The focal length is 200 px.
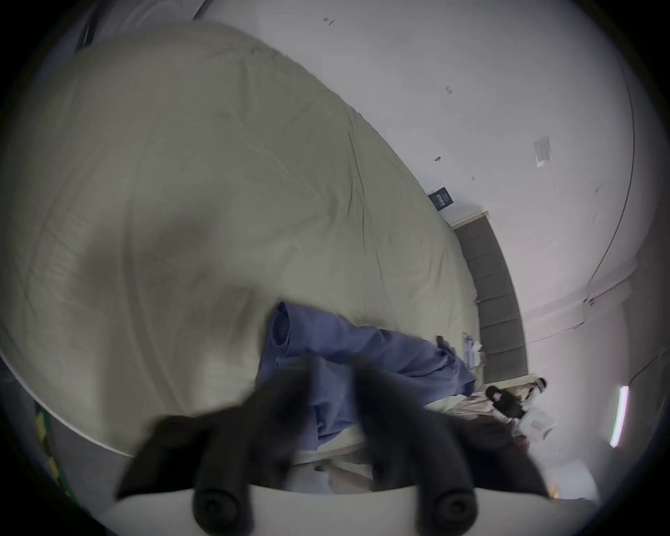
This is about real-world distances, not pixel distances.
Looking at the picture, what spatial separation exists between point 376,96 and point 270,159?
93.0 cm

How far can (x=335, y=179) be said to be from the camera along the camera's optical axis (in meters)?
0.308

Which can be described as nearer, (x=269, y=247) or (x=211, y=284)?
(x=211, y=284)

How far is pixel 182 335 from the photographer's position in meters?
0.110

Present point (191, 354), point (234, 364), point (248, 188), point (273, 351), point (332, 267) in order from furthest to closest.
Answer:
point (332, 267) → point (248, 188) → point (273, 351) → point (234, 364) → point (191, 354)

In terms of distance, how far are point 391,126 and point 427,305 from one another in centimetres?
94.5

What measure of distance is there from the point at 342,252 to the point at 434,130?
3.519 feet

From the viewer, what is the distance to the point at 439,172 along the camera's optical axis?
105.9 cm

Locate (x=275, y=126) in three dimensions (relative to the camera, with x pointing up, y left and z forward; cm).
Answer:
(20.9, 8.7, 23.4)

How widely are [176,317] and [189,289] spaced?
0.024 metres

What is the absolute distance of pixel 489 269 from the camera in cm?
103.0

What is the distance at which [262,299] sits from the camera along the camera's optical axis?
0.168 metres

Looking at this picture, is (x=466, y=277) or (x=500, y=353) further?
(x=466, y=277)

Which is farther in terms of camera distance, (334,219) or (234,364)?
(334,219)

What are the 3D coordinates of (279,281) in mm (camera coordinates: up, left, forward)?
(-12, 54, 188)

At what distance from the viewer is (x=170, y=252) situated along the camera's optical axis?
0.117 meters

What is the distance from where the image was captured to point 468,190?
111.8cm

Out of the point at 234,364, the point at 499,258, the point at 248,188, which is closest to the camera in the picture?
the point at 234,364

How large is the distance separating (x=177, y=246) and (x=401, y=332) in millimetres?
355

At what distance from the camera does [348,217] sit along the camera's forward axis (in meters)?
0.304

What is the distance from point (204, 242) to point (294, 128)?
244 millimetres

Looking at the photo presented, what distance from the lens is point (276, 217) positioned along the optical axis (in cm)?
20.2

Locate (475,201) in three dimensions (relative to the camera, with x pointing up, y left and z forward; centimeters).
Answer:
(49.8, -104.5, 118.5)
